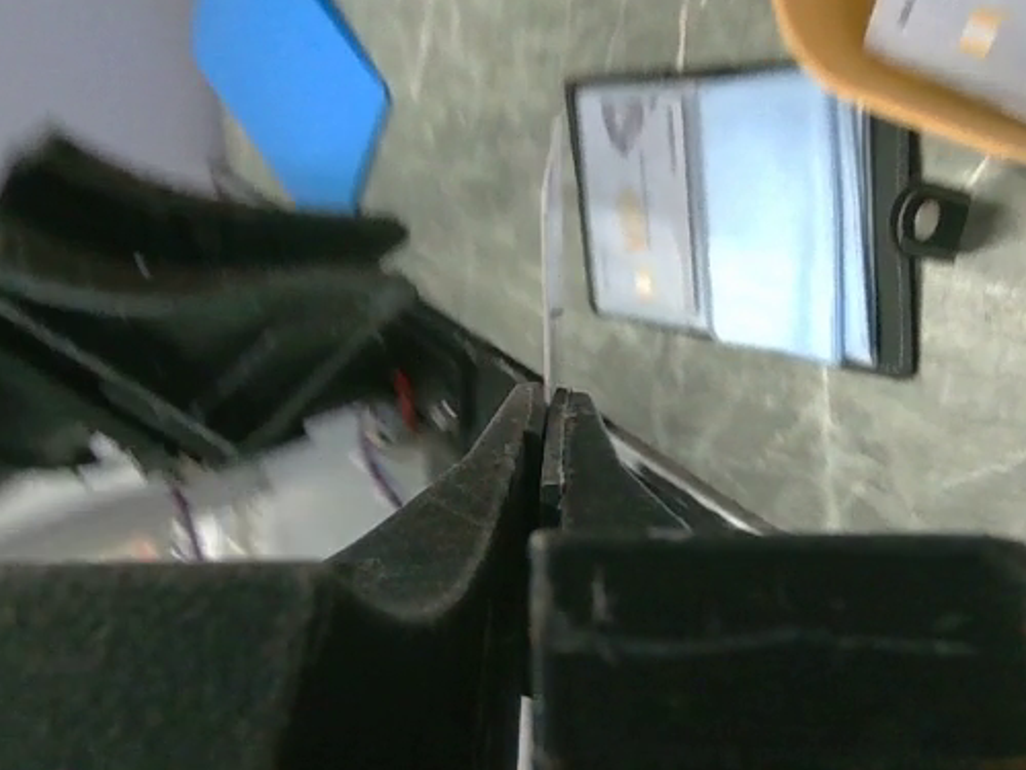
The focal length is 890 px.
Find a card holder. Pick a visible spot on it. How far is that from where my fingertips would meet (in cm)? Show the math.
Where the fingertips would meet: at (556, 407), depth ≈ 14.9 cm
Card holder: at (764, 218), depth ≈ 30.9 cm
Ahead = object depth − fingertip depth = 30.9 − 14.9 = 16.0 cm
Right of the fingertips ≈ 6.6 cm
Down from the fingertips ≈ -4.5 cm
Straight-line distance = √(ahead² + right² + down²) = √(16.0² + 6.6² + (-4.5)²) = 17.9 cm
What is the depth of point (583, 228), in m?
0.39
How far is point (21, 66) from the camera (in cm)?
64.2
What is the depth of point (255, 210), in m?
0.31
